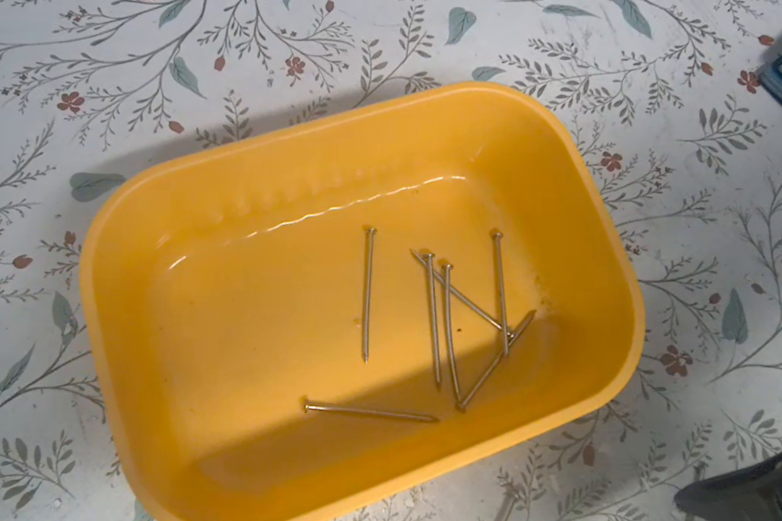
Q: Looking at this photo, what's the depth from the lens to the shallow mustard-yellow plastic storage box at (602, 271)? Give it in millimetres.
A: It's about 251 millimetres away.
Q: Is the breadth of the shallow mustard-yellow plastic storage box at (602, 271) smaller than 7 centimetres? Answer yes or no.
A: No
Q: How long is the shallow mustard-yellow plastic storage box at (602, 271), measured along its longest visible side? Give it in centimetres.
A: That's around 24.1 centimetres.
